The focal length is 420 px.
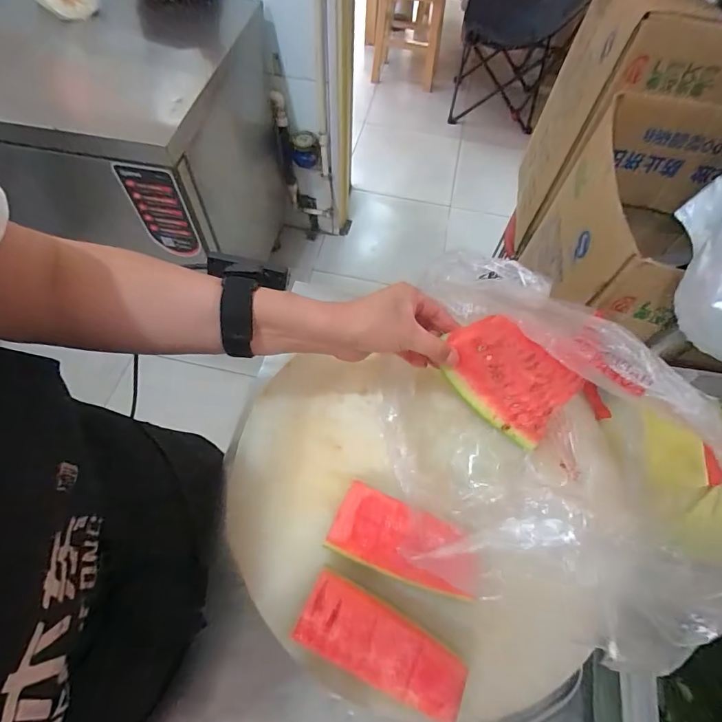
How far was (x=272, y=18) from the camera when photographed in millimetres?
1117

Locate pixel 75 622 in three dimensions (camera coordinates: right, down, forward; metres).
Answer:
(-0.156, 0.143, 0.230)

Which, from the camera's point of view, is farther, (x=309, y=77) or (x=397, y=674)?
(x=309, y=77)

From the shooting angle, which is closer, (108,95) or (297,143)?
(108,95)

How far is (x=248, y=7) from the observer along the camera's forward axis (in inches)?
41.88

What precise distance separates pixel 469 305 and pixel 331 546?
0.242m

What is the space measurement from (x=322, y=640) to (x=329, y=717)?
6.99 inches

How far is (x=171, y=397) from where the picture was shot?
0.574 meters

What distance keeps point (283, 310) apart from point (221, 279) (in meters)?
0.057

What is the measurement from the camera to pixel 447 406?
0.439 meters

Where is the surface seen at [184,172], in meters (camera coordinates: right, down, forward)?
(-0.366, -0.392, 0.874)

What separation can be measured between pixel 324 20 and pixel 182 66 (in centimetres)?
52.0

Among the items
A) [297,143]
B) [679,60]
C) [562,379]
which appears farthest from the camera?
[297,143]

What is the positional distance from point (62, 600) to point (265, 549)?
6.75 inches

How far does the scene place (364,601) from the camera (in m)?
0.338

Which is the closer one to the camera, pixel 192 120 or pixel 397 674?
pixel 397 674

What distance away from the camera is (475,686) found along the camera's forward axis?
1.086 ft

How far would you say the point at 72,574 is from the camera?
230 mm

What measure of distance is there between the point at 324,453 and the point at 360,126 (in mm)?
2168

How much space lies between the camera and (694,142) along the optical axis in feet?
2.294

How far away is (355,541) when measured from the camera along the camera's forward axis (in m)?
0.355

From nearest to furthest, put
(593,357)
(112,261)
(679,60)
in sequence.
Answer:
(593,357) → (112,261) → (679,60)

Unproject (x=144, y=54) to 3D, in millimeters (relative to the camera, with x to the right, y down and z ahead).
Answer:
(-504, -714, 980)
